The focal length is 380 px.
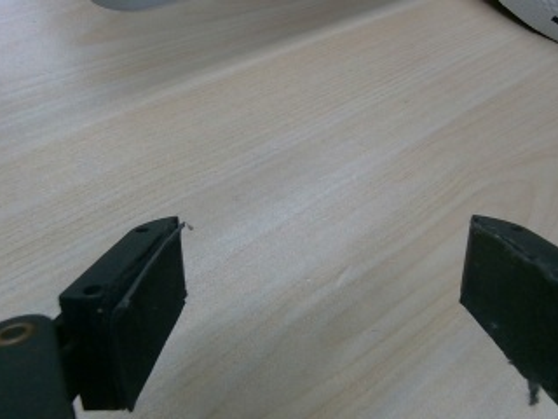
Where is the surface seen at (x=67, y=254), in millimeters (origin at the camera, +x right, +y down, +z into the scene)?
(-72, 15, 132)

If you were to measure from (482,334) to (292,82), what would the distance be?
14.0 centimetres

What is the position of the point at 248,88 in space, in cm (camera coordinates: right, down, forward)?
(-1.5, -5.9, 18.4)

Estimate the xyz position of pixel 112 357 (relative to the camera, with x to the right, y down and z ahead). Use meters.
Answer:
(-0.028, 0.025, 0.065)

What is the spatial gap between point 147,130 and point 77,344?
116mm

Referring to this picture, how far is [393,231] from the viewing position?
0.499 feet

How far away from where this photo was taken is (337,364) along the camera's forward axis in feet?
0.405

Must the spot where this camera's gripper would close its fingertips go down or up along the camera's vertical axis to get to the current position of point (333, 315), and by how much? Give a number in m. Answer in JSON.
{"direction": "down", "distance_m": 0.029}

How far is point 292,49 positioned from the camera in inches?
8.00

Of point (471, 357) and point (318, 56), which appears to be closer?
point (471, 357)

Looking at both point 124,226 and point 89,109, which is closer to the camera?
point 124,226

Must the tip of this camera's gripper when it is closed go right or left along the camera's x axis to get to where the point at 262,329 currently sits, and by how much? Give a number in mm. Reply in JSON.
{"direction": "left", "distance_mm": 20}

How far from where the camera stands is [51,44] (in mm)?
182

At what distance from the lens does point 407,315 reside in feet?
0.441

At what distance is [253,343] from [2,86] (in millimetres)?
152

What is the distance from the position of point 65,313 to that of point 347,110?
6.06 inches

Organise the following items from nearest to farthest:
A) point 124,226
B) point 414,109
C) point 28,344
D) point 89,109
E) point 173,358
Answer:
point 28,344 → point 173,358 → point 124,226 → point 89,109 → point 414,109

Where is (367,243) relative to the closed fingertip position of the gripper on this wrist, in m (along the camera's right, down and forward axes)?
(0.020, 0.006, 0.035)

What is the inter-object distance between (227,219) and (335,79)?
0.327ft

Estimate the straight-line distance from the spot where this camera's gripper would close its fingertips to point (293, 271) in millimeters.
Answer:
31

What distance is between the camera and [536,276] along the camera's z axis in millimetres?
69

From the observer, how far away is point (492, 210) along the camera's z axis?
6.44 inches

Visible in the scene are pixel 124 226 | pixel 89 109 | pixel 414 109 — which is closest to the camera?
pixel 124 226

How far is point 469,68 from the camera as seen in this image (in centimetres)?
21.5

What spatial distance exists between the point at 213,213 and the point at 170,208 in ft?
0.054

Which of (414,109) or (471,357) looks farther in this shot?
(414,109)

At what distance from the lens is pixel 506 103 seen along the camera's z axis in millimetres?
203
